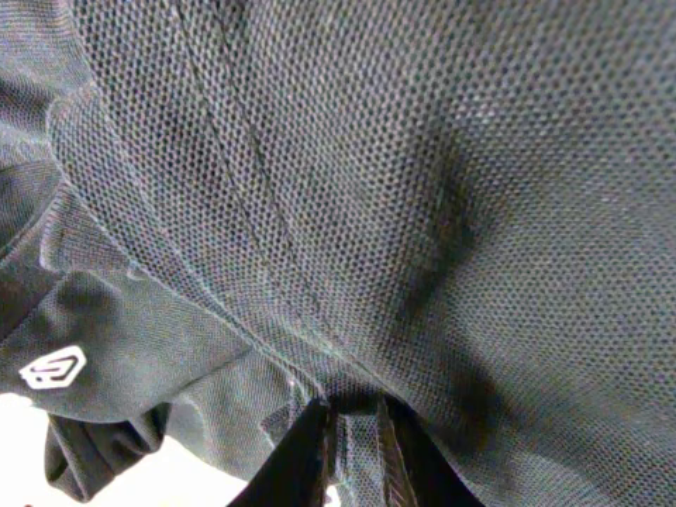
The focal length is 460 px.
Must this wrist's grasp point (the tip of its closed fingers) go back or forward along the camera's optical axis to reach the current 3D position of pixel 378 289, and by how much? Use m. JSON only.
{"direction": "back", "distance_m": 0.020}

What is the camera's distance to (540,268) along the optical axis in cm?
7.0

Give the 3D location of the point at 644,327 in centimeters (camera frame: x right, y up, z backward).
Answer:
(4.6, -1.1, -6.6)

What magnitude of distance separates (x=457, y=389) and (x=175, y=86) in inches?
2.82

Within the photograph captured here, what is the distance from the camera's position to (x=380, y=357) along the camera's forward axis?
0.08m

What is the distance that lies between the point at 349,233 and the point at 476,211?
0.78 inches

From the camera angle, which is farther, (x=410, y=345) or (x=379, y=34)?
(x=410, y=345)

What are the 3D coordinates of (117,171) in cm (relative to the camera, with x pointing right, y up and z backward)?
(-3.8, 1.4, -7.9)

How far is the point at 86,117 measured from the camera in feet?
0.26

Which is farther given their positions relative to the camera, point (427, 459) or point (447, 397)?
point (447, 397)

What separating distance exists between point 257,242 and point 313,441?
33 mm

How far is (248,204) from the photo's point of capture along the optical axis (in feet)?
0.25

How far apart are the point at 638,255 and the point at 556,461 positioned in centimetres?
4.6

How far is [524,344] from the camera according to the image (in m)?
0.08

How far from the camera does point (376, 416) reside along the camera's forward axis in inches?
3.63

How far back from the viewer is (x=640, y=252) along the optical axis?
6.3 cm

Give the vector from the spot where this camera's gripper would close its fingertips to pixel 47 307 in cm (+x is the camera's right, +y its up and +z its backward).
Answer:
(-8.8, 1.9, -4.1)

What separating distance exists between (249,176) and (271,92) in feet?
0.04

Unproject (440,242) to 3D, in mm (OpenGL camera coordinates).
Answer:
(16, 2, -72)

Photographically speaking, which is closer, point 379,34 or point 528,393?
point 379,34

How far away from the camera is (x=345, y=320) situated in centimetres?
7.9

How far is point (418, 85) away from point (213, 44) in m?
0.03

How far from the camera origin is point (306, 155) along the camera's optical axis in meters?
0.07

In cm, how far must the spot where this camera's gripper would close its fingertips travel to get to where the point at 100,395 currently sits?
9.2

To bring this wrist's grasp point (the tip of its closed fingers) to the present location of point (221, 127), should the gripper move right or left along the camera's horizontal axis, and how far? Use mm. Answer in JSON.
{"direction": "left", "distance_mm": 22}
